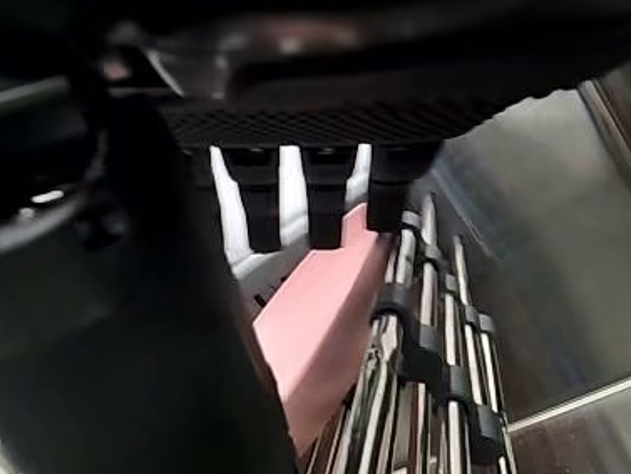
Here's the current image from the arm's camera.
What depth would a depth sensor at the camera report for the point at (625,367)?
~0.334 m

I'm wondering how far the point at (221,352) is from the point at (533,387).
~0.352 m

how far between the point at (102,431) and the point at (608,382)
~0.370 m

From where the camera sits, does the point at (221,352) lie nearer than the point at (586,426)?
yep

